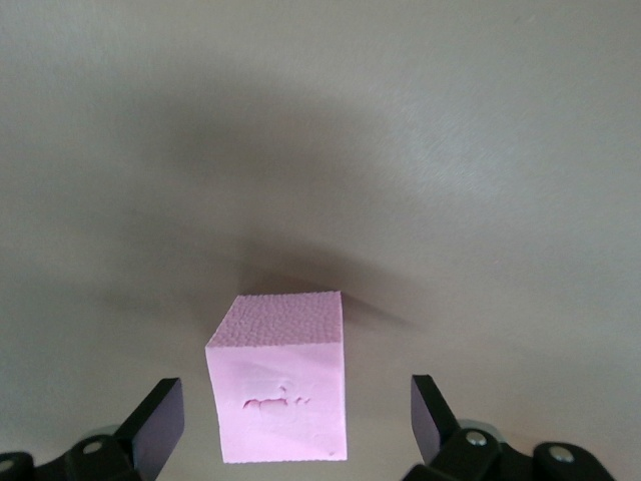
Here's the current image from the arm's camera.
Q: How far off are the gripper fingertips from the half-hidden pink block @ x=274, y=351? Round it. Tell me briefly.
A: The straight-line distance between the gripper tips and the half-hidden pink block @ x=274, y=351 is 2 centimetres.
